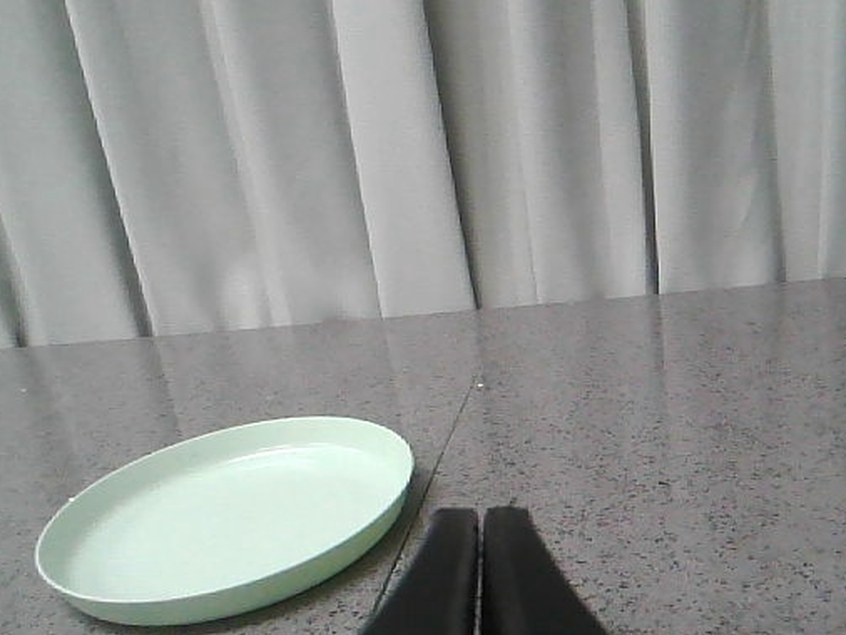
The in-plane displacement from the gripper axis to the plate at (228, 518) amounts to 131mm left and 166mm down.
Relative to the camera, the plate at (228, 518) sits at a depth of 439mm.
